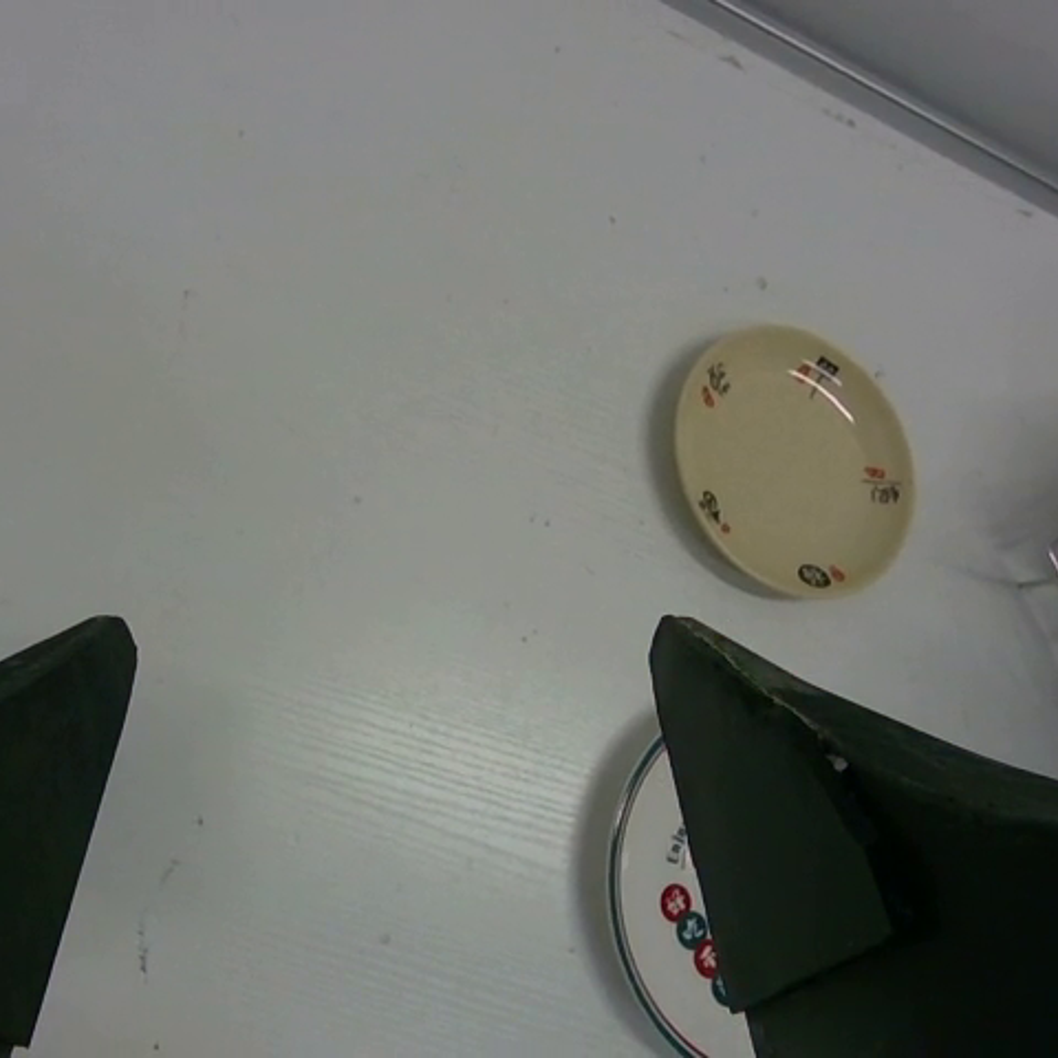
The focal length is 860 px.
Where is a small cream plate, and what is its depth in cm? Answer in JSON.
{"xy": [790, 439], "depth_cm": 46.3}
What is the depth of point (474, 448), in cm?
41.3
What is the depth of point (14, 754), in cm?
10.7
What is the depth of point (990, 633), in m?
0.477
